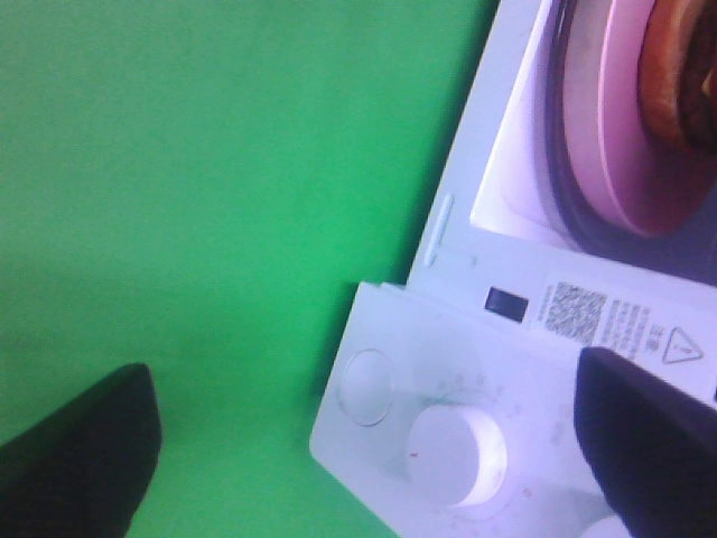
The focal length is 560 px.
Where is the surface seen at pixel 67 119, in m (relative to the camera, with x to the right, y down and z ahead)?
(-0.101, -0.045, 0.195)

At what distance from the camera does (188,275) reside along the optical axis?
0.242 m

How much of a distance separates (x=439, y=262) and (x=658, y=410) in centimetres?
17.9

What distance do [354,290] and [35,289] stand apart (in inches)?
6.12

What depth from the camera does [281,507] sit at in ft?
1.066

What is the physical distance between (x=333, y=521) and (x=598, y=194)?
25.6cm

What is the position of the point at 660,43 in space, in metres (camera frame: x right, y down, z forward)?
(0.169, -0.115, 0.317)

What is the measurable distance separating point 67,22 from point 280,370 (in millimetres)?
182

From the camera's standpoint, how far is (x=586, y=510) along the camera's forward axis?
188 millimetres

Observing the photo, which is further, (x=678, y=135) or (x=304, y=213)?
(x=678, y=135)

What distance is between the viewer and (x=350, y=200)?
288 millimetres

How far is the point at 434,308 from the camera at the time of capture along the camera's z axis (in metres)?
0.249

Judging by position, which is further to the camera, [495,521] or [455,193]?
[455,193]

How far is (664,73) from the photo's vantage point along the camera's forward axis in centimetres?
31.7

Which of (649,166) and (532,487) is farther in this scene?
(649,166)

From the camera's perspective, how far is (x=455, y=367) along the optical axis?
234mm

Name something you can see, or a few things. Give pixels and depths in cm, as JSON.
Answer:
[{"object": "control panel", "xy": [448, 370], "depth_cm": 23.5}]

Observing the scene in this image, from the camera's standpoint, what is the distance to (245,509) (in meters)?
0.307
